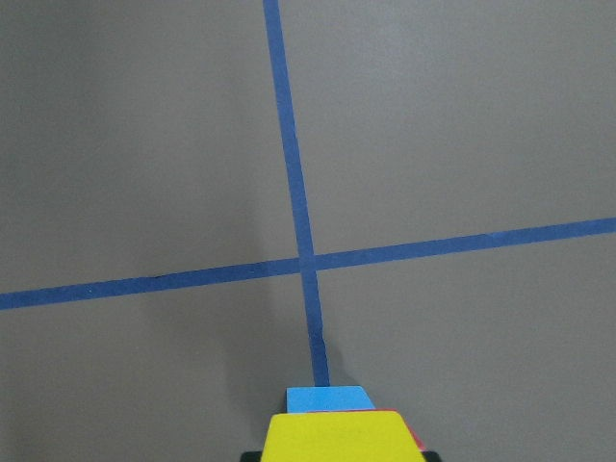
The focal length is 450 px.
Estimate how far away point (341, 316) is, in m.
0.287
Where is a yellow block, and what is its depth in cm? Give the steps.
Location: (367, 435)
Edge pixels: (267, 436), (411, 436)
Apparent size = 411 - 267 = 144 px
Physical size ≈ 5.1 cm
Depth = focal length × physical size / apparent size = 450 × 5.1 / 144 = 15.9 cm
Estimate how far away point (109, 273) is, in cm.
28.1
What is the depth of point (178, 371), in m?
0.280
